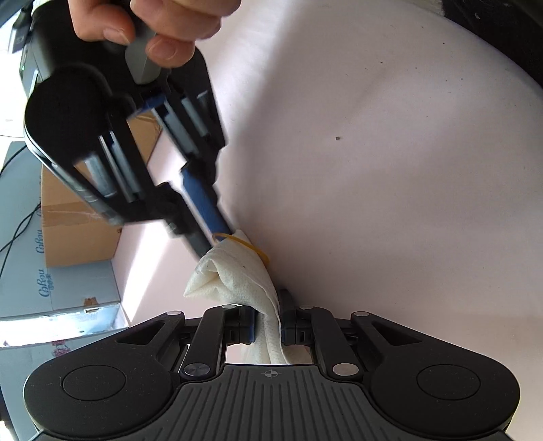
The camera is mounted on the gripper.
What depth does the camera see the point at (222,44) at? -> 8.2 in
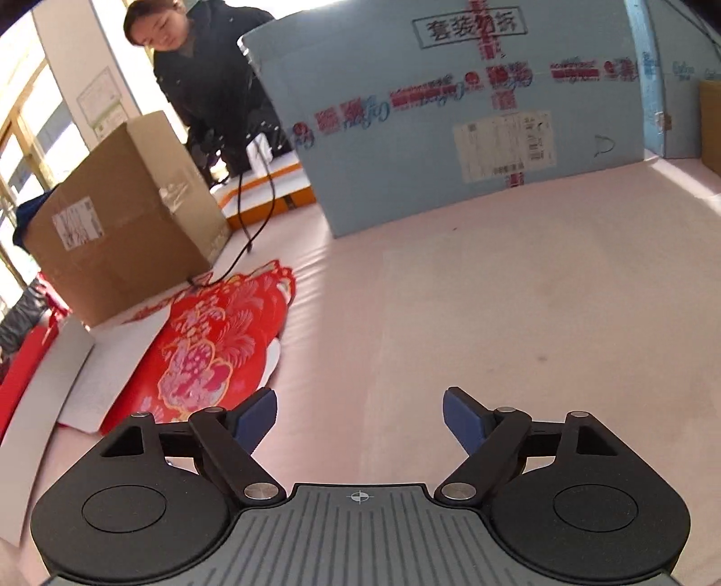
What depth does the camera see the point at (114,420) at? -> 11.8 in
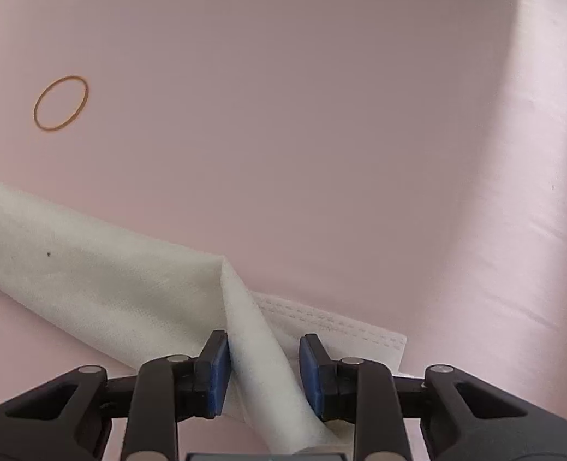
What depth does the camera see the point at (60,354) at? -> 7.0 in
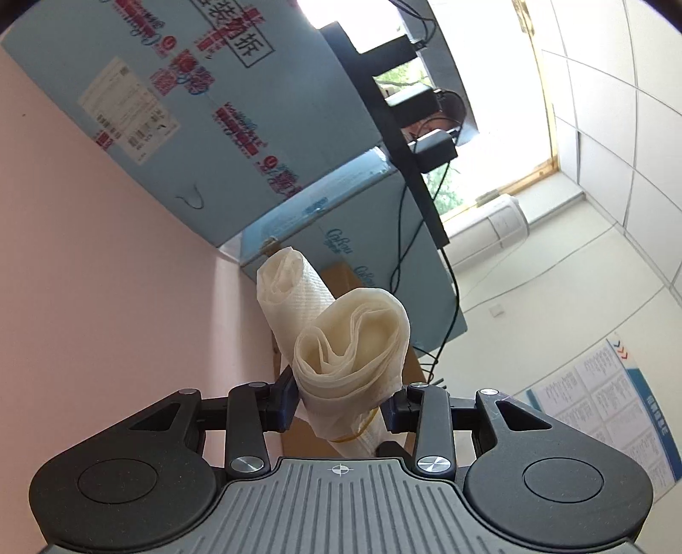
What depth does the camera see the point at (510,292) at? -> 79.0 in
